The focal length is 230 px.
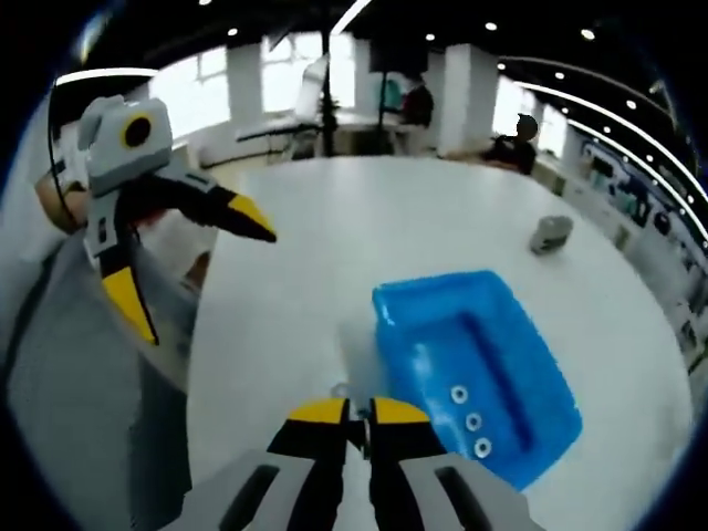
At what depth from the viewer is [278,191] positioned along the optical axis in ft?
1.420

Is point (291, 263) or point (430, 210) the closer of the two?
point (291, 263)

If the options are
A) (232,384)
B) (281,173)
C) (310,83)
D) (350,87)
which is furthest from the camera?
(350,87)

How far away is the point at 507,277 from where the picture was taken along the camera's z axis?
10.71 inches

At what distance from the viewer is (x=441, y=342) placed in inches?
7.79

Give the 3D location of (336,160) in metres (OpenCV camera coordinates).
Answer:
(-0.060, -0.351, 0.609)

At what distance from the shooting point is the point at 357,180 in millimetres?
483

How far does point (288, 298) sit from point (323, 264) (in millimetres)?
62

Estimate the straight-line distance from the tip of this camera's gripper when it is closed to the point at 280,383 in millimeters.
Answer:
78

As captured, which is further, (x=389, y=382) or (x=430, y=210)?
(x=430, y=210)

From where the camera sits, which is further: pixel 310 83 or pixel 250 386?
pixel 310 83

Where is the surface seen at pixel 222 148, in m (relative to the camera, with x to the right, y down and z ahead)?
(-2.315, -2.307, 3.058)

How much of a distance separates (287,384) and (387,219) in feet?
0.921

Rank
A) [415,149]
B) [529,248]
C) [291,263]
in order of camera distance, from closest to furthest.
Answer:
[291,263] < [529,248] < [415,149]

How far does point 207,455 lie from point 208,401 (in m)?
0.047

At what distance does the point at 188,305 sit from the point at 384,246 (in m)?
0.250

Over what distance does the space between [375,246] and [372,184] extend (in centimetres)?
23.5

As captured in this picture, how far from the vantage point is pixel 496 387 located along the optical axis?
162 millimetres

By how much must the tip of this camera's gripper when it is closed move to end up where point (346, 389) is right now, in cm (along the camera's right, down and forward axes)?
(-1.2, 2.0, 4.1)

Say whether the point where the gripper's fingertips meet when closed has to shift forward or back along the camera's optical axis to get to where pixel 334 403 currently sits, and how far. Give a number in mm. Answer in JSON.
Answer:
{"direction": "back", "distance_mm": 36}

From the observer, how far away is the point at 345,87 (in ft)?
9.441

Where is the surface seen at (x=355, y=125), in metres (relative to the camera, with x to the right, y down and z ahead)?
(-0.016, -1.334, 1.666)

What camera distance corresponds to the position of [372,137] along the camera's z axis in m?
2.107

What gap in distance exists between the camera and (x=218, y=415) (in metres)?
0.137

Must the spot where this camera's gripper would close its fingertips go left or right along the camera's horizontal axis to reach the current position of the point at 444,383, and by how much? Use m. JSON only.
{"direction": "right", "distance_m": 0.066}

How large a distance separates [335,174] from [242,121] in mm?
3825

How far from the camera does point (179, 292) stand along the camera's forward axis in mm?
199
